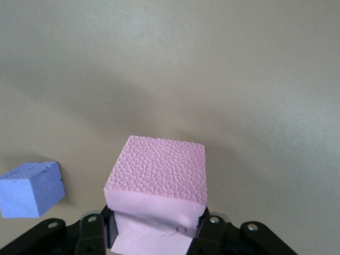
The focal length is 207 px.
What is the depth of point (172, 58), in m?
0.264
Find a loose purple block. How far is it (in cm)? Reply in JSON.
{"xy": [33, 189], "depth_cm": 27.5}
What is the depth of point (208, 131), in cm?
28.4
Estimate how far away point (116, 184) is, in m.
0.119
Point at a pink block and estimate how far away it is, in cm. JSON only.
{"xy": [157, 178], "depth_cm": 12.5}
